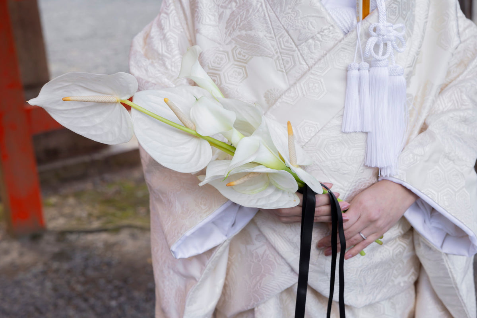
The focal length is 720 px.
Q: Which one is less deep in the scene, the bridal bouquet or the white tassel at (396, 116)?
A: The bridal bouquet.
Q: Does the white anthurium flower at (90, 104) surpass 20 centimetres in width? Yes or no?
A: No.
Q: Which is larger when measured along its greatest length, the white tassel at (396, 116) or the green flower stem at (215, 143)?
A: The green flower stem.
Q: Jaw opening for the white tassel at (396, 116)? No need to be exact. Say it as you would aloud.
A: Three centimetres.
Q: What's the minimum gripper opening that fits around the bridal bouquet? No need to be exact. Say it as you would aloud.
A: Eighteen centimetres.
